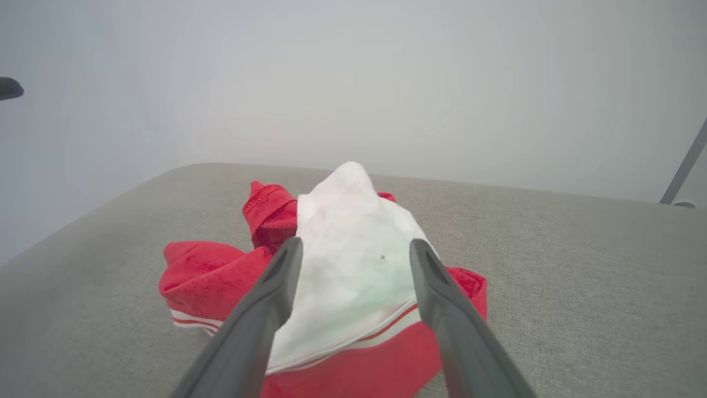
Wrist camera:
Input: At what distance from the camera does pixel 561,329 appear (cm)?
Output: about 19.8 cm
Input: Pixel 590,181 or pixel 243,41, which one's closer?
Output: pixel 590,181
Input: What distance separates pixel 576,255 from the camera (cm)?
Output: about 25.4 cm
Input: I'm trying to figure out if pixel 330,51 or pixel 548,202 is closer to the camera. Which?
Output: pixel 548,202
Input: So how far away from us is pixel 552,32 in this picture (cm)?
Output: about 40.4 cm
